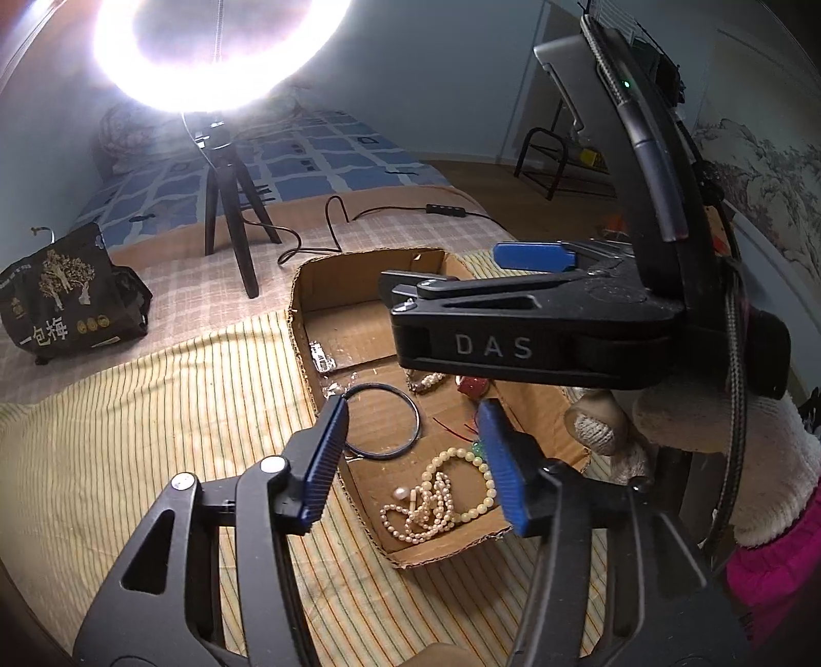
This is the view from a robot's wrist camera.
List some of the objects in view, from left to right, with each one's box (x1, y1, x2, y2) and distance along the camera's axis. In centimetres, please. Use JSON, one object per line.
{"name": "black tripod", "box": [192, 120, 282, 299], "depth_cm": 26.9}
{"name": "cardboard box", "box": [290, 248, 589, 567], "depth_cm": 32.8}
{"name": "pearl necklace", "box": [380, 447, 497, 545], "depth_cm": 20.3}
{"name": "pearl necklace", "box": [405, 369, 446, 395], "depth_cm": 28.1}
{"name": "red jewelry item", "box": [455, 376, 490, 400], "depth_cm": 25.4}
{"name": "black metal rack", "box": [514, 102, 616, 201], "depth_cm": 184.1}

